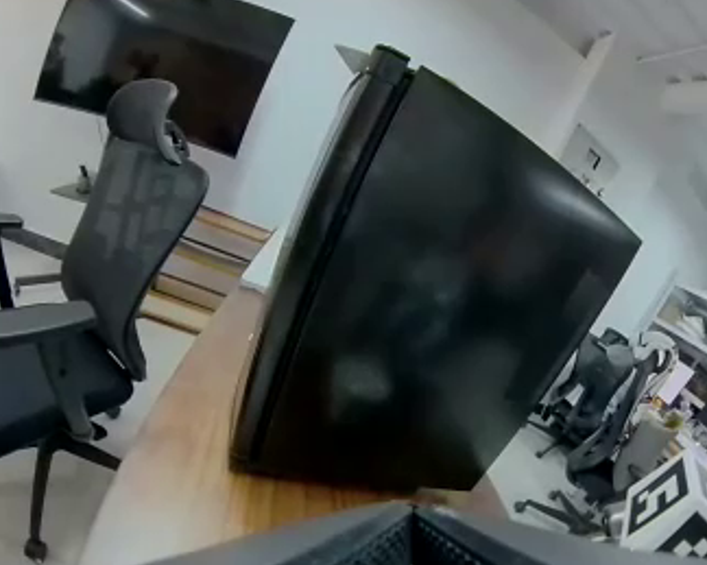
**the camera and pixel (188, 426) less than 80 cm apart?**
yes

**Pick the farther one: pixel (404, 539) or pixel (681, 260). Tell me briefly.**
Checking pixel (404, 539) against pixel (681, 260), the farther from the camera turns out to be pixel (681, 260).

**How far does pixel (188, 426) sit from pixel (681, 260)? Tell me briefly.**
The distance from pixel (681, 260) to pixel (188, 426) is 379.4 cm.

**Which of these two is further from the camera: pixel (306, 354), pixel (548, 441)? Tell me briefly.**
Comparing how far pixel (306, 354) and pixel (548, 441) are from the camera, the farther is pixel (548, 441).

